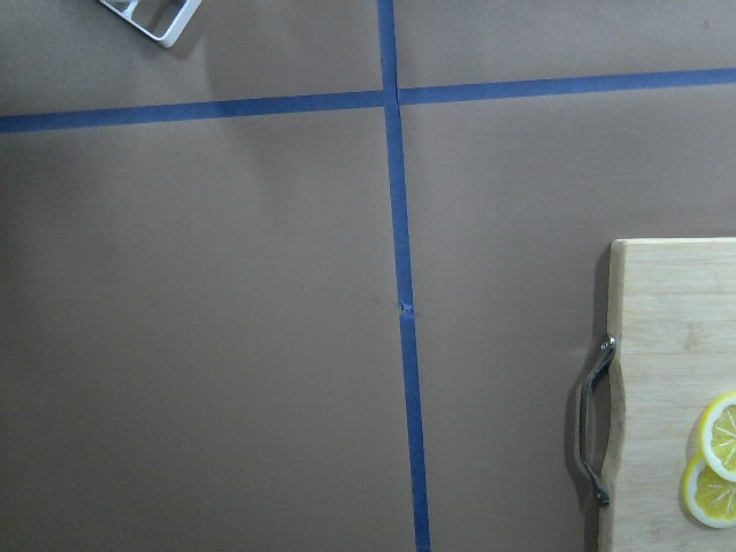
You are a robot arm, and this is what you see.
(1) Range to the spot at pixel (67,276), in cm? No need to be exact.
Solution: 33 cm.
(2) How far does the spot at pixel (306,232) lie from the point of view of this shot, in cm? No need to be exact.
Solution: 34 cm.
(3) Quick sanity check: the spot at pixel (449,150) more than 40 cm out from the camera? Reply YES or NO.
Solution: NO.
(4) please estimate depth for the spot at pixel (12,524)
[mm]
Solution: 350 mm.
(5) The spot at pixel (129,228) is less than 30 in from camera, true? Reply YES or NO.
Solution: YES.
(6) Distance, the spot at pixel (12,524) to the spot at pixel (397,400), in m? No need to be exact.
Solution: 0.27 m.
